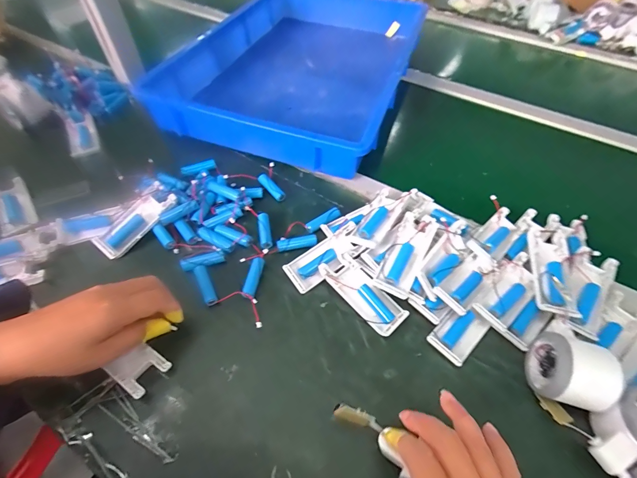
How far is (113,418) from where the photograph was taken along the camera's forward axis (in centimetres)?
30.0

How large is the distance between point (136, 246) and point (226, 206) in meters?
0.121

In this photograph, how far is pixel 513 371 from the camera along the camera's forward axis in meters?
0.332

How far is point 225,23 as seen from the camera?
0.616 meters

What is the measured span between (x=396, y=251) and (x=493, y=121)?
20.45 inches

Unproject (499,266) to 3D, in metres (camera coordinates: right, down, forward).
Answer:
(0.211, 0.032, 0.383)

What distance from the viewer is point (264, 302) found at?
0.363m

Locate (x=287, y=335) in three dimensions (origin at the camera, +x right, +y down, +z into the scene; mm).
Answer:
(-32, 102, 347)

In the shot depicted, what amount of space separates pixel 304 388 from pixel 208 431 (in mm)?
93

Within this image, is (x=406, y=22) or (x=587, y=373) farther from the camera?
(x=406, y=22)

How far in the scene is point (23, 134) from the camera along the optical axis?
552 millimetres

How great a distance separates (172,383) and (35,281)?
0.210 m

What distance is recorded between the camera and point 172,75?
0.538 meters

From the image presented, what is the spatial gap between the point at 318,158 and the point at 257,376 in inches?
11.34

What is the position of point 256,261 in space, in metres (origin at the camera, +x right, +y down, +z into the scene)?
(-0.073, 0.026, 0.389)

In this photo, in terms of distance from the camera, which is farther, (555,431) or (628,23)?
(628,23)

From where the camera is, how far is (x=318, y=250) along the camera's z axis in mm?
397

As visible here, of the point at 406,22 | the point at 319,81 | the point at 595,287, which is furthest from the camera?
the point at 406,22

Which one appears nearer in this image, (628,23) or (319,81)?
(319,81)

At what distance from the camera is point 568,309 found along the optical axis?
34.0cm

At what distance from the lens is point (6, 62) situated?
65.1 cm

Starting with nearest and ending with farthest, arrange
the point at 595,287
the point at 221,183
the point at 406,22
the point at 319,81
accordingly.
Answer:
the point at 595,287
the point at 221,183
the point at 319,81
the point at 406,22

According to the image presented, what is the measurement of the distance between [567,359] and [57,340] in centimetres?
42.4
